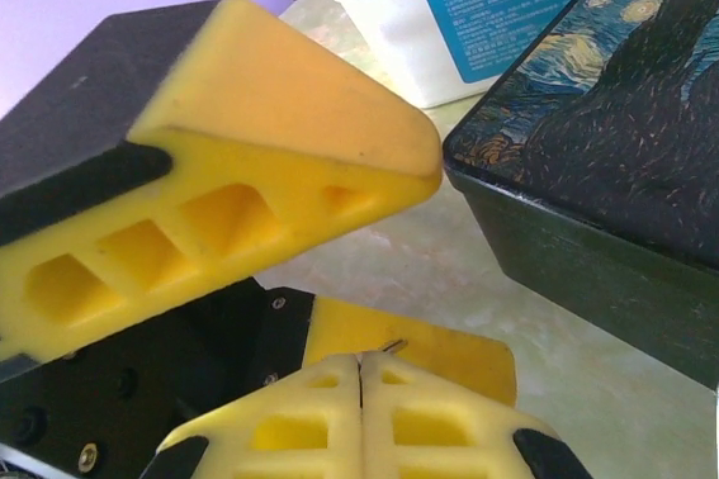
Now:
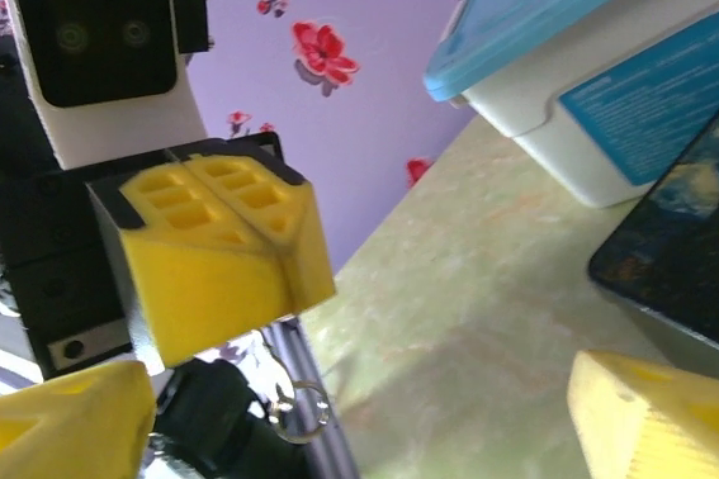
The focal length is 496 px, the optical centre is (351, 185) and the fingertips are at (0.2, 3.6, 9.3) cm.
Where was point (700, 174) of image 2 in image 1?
[575, 44]
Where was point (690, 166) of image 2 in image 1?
[563, 37]
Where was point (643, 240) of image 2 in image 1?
[512, 116]
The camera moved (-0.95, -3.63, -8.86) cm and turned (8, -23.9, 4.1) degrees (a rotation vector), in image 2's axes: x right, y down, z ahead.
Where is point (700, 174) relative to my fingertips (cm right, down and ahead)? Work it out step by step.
Same point in image 1: (575, 44)
Lens distortion: small
With the camera's turn undone = (575, 44) rotated by (-8, 23.9, -4.1) degrees = (874, 53)
Shift in x = 874 − 700 = 174 px
Pixels from centre = 874 − 351 = 523 px
Depth = (focal length × move right − pixels from centre × move ahead) / shift = (496 × (-0.95) − 523 × (-8.86)) / 174 = (-471.2 − (-4633.78)) / 174 = 4162.58 / 174 = 23.9 cm
Right of the camera ≈ 17.1 cm
Down from the camera ≈ -0.6 cm
Offset = (right, down, depth) − fingertips = (17.1, -0.6, 23.9) − (0.2, 3.6, 9.3) = (16.9, -4.2, 14.6) cm
Between the fingers? no
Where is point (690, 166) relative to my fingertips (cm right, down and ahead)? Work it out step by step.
Same point in image 1: (563, 37)
Lens distortion: small
With the camera's turn undone = (563, 37) rotated by (-8, 23.9, -4.1) degrees = (851, 47)
Shift in x = 851 − 690 = 161 px
Pixels from centre = 851 − 351 = 500 px
Depth = (focal length × move right − pixels from centre × move ahead) / shift = (496 × (-0.95) − 500 × (-8.86)) / 161 = (-471.2 − (-4430)) / 161 = 3958.8 / 161 = 24.6 cm
Right of the camera ≈ 17.1 cm
Down from the camera ≈ -1.0 cm
Offset = (right, down, depth) − fingertips = (17.1, -1.0, 24.6) − (0.2, 3.6, 9.3) = (16.9, -4.6, 15.3) cm
Between the fingers? no
